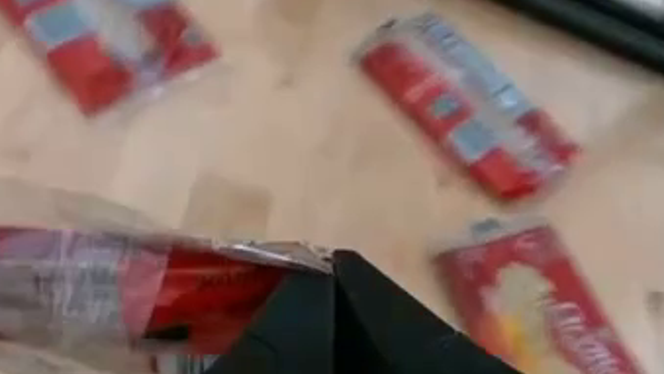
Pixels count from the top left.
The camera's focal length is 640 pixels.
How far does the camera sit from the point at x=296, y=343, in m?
~0.072 meters.
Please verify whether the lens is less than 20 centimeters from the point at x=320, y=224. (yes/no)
No.
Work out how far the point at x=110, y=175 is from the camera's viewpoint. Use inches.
~13.9 inches.
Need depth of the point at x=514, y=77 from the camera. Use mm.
~542 millimeters.
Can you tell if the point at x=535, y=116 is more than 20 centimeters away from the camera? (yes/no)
Yes.
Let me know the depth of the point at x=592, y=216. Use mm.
~489 millimeters.
